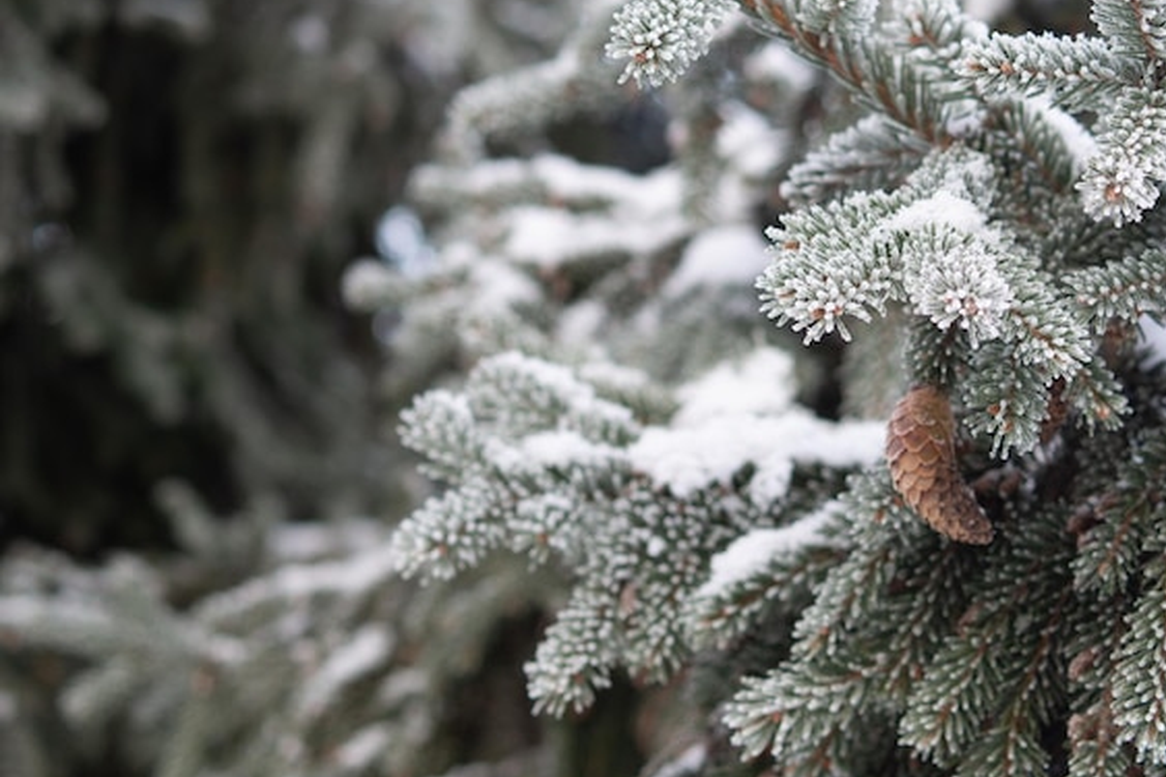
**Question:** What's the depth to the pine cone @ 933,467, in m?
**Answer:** Estimated at 0.779 metres.

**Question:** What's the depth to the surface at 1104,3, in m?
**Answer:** Estimated at 0.764 metres.

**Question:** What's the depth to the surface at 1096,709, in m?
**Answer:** Estimated at 0.792 metres.

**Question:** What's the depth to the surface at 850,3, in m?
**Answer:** Estimated at 0.829 metres.

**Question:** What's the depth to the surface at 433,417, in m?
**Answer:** Estimated at 0.955 metres.

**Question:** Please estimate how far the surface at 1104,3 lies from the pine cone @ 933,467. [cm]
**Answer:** Best guess: 21.3 centimetres.

